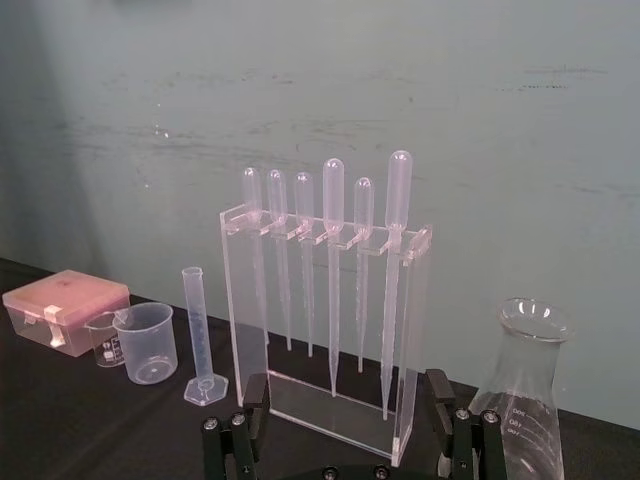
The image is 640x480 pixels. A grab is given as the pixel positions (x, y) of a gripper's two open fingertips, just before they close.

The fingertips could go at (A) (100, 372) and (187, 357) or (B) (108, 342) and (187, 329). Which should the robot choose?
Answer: B

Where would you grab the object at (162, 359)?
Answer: [[107, 352], [187, 330]]

